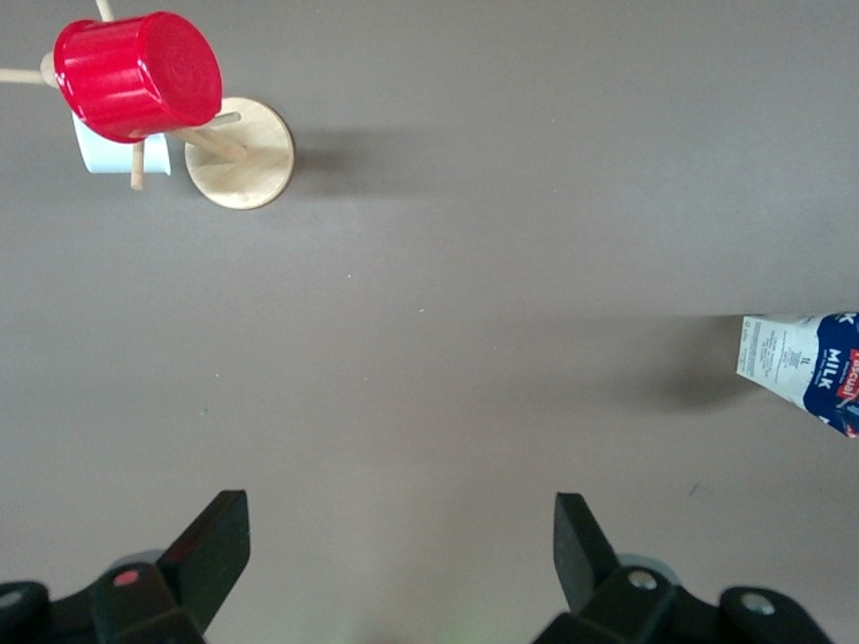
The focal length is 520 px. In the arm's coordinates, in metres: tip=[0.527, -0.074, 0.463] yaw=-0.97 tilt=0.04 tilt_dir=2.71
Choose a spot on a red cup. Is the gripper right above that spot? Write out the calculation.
Red cup: pixel (136, 77)
Where the gripper would land: (437, 338)
Error right in the picture ≈ -0.166 m
Error up in the picture ≈ 0.198 m
Picture right, in the arm's axes = (cos(yaw), sin(yaw)) = (cos(-0.97), sin(-0.97)) = (0.565, -0.825)
Picture up, in the arm's axes = (-sin(yaw), cos(yaw)) = (0.825, 0.565)
Move = error right * picture right + error up * picture up = -0.166 * (0.565, -0.825) + 0.198 * (0.825, 0.565) = (0.070, 0.249) m
Target = tip + move = (0.527, -0.074) + (0.070, 0.249) = (0.597, 0.175) m
Distance to move = sqrt(0.070^2 + 0.249^2) = 0.259 m
Lined up (within 0.02 m)? 0.259 >= 0.02, so no
